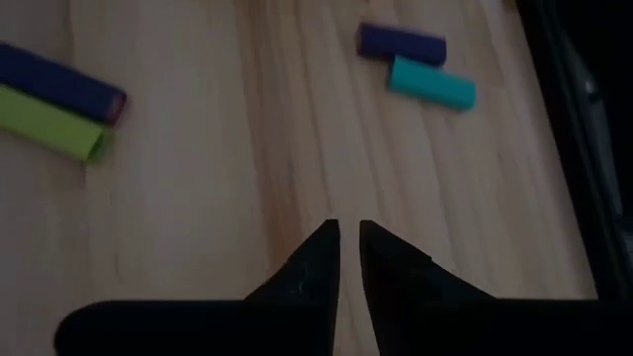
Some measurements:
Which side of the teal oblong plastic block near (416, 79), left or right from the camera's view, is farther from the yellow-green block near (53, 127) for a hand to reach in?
right
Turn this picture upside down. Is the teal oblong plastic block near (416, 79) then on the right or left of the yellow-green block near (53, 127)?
left
